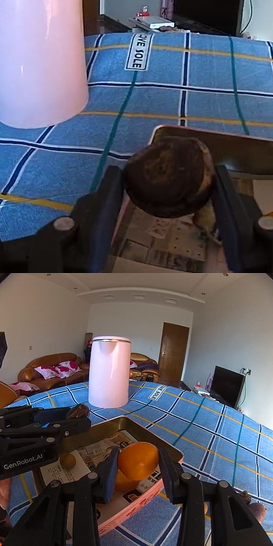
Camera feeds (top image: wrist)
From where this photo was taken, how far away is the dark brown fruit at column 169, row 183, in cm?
10.4 cm.
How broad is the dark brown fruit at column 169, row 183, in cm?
3.9 cm.
